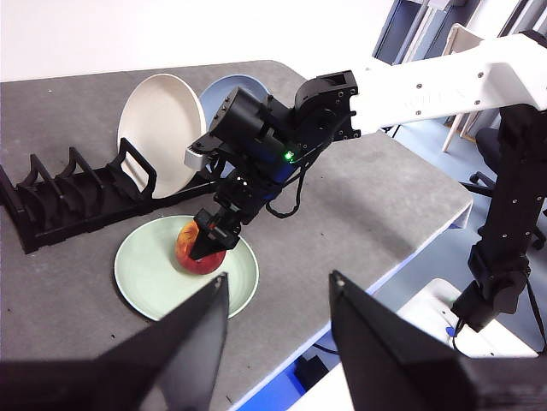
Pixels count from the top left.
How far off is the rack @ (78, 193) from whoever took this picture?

about 0.597 metres

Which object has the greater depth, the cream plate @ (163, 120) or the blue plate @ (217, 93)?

the blue plate

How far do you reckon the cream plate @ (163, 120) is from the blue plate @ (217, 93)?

about 0.146 metres

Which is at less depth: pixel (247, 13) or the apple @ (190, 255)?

the apple @ (190, 255)

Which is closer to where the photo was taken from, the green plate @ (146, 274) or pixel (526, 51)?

pixel (526, 51)

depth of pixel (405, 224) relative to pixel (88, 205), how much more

about 0.240 metres

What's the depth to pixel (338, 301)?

about 0.113 metres

